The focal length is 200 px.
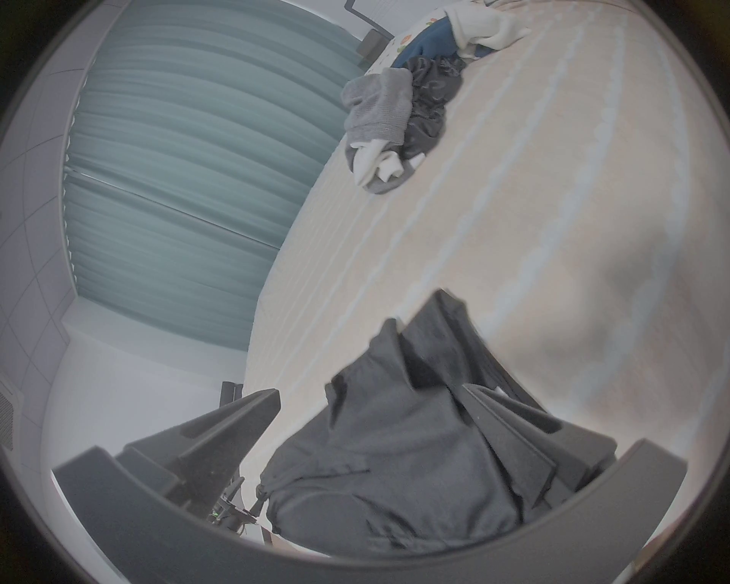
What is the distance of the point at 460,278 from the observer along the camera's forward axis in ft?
0.519

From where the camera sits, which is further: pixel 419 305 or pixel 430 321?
pixel 419 305

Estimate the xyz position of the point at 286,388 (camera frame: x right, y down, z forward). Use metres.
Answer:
(-0.178, 0.219, 0.404)

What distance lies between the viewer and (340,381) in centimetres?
22.7

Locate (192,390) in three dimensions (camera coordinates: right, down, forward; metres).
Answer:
(-1.938, 1.111, 1.639)

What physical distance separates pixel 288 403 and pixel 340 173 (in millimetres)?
694

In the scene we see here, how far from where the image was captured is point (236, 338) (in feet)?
7.060

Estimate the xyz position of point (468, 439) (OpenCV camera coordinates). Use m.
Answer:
(0.067, 0.095, 0.100)

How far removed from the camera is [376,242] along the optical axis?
28.2cm

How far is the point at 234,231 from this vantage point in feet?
4.589

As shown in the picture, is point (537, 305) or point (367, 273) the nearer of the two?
point (537, 305)

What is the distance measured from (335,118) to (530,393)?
163.5 centimetres

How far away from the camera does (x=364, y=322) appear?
246 millimetres

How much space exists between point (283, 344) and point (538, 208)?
1.874ft

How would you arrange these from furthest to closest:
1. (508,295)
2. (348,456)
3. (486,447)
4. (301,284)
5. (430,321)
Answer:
(301,284), (348,456), (430,321), (508,295), (486,447)

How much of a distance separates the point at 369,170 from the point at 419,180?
79 millimetres

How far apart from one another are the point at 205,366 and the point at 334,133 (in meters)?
2.706

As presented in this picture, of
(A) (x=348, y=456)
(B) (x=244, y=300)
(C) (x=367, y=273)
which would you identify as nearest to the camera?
(A) (x=348, y=456)

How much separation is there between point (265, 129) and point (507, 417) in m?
1.650

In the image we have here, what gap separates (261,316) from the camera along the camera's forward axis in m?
1.071

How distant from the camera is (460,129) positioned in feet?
0.663

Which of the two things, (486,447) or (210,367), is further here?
(210,367)

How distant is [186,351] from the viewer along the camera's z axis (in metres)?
1.802
